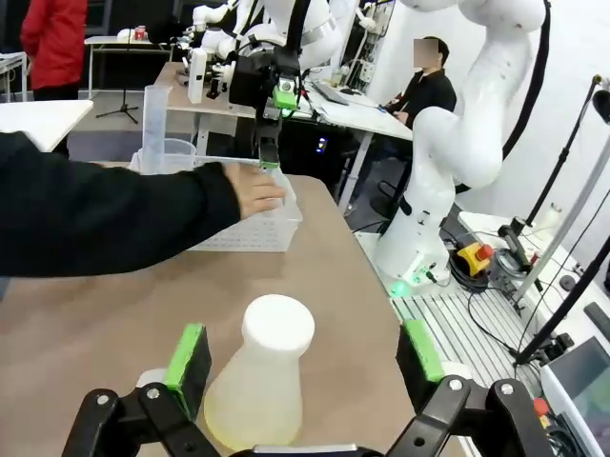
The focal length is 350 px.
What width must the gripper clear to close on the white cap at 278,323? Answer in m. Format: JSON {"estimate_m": 0.051}
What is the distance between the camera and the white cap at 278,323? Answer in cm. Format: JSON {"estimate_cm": 24.2}
